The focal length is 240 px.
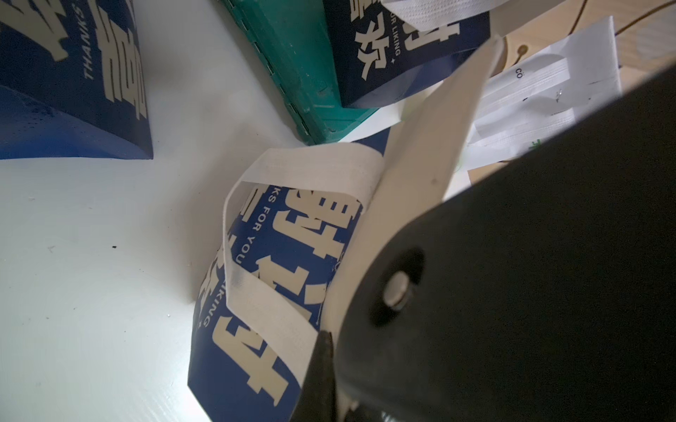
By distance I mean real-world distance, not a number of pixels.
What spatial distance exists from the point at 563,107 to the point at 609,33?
7.4 centimetres

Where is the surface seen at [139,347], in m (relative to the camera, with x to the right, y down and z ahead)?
(-0.199, 0.130, 0.237)

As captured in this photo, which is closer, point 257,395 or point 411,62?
point 257,395

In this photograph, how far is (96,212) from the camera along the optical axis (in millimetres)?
222

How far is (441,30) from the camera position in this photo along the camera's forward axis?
203 mm

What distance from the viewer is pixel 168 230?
251 millimetres

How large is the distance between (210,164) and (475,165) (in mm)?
398

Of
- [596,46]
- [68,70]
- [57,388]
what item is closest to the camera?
[68,70]

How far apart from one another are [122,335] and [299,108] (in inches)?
11.49

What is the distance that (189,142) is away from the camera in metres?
0.263

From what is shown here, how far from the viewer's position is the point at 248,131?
11.73 inches

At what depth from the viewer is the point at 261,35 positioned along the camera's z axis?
268mm

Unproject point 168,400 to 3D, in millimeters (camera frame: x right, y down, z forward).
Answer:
(-179, 188, 249)

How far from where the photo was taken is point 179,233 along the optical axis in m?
0.257

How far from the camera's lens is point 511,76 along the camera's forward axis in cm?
31.5

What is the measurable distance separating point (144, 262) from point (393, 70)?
1.016ft

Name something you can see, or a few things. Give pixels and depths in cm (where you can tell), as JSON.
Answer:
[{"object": "pale sheet", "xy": [431, 146]}, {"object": "blue bag", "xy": [293, 255], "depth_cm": 16.7}]

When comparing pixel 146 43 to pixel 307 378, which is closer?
pixel 307 378
